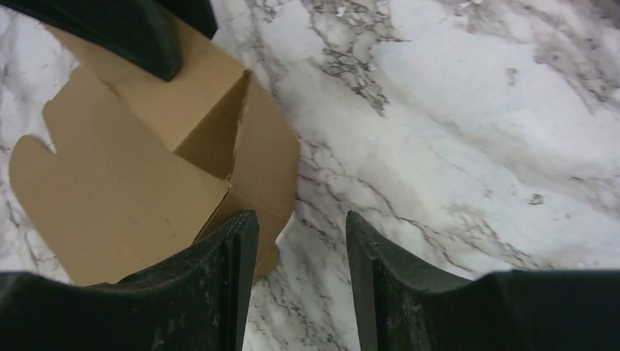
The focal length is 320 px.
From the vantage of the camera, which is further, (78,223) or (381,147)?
(78,223)

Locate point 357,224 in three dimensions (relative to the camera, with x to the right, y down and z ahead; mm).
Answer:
(17, 18, 120)

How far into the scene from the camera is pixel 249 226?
128 millimetres

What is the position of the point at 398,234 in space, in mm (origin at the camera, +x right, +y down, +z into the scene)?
(53, 35, 195)

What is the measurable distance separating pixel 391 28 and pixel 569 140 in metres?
0.134

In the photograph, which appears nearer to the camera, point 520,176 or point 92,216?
point 520,176

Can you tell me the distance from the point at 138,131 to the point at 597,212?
317 millimetres

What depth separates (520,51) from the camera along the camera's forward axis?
0.658ft

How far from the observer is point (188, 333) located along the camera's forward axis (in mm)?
67

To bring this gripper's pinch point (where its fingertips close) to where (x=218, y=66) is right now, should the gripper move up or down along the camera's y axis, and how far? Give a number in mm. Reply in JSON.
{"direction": "up", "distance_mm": 70}

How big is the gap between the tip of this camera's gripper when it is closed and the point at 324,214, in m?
0.062

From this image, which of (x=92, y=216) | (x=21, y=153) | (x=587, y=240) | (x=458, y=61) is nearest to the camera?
(x=587, y=240)

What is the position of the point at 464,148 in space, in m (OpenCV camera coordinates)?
(0.095, -0.018, 0.197)

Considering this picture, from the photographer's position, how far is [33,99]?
0.992 ft

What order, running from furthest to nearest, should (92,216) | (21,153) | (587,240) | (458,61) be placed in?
(21,153) → (92,216) → (458,61) → (587,240)

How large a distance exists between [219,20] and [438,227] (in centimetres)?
23.6

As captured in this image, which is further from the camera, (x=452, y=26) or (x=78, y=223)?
(x=78, y=223)

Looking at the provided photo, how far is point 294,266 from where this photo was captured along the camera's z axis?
20.6 centimetres

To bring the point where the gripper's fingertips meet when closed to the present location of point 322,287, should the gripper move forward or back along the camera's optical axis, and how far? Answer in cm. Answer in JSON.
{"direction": "forward", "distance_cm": 5.0}

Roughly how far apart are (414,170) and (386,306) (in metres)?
0.147

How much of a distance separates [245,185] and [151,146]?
0.144 m

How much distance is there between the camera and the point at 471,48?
209mm

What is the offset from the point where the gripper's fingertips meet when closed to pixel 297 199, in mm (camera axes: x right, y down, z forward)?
(-4, -4, 67)

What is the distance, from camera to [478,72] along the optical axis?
8.05 inches

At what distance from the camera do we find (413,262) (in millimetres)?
85

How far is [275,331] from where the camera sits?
20.1cm
